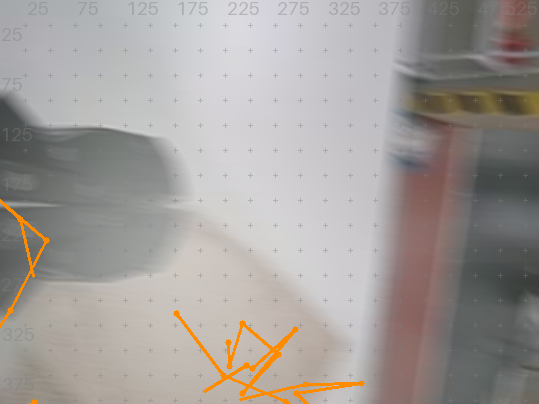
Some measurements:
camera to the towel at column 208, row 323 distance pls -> 11.4 inches
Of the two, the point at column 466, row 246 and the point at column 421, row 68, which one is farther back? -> the point at column 466, row 246
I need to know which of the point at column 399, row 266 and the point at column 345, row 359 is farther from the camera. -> the point at column 399, row 266
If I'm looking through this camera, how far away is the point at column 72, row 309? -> 8.9 inches
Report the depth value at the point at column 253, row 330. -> 12.6 inches
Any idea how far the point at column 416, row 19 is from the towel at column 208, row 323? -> 76.6 inches
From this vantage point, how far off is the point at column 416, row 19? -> 71.3 inches
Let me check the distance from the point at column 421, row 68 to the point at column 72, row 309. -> 80.0 inches
